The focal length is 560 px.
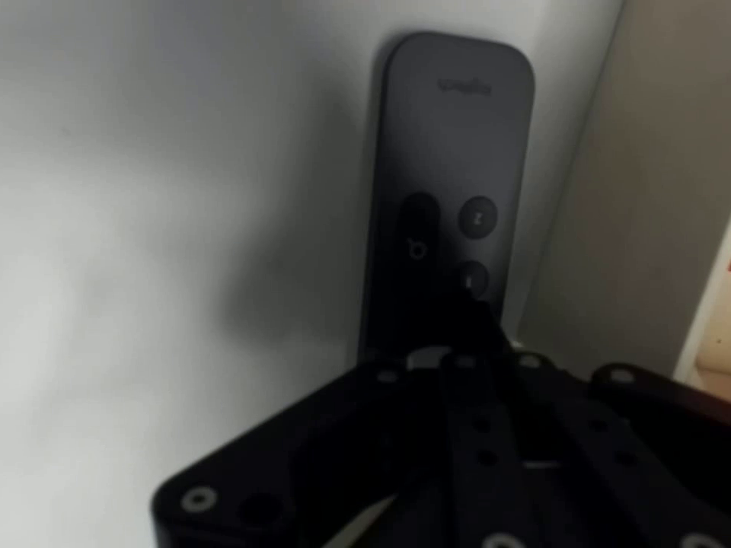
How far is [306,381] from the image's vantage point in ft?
0.564

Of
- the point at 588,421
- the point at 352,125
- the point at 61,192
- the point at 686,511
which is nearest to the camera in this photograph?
the point at 686,511

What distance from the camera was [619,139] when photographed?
0.170 metres

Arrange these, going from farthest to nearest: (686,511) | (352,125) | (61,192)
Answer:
(352,125), (61,192), (686,511)

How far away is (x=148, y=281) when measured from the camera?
0.151 meters

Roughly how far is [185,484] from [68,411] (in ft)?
0.267

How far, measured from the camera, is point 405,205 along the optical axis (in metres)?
0.165

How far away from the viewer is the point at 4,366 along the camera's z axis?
0.144 m

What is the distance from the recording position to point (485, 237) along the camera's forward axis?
176 millimetres

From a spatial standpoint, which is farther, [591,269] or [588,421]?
[591,269]

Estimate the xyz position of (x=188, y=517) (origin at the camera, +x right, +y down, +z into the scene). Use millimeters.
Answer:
(-26, 36, 82)

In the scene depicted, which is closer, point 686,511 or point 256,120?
point 686,511

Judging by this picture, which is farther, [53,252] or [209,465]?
[53,252]

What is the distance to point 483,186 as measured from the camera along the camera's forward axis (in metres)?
0.172

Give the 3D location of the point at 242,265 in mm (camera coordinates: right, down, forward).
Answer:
(-35, -2, 158)

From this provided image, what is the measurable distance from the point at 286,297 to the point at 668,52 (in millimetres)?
129

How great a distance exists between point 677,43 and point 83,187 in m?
0.165

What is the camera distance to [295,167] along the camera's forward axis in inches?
6.18

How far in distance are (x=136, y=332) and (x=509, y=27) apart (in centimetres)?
14.0

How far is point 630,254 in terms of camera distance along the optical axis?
158 millimetres

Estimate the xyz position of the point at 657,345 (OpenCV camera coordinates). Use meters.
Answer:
(0.074, 0.018, 0.143)

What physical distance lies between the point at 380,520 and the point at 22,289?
11.1cm

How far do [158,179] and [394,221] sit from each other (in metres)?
0.066
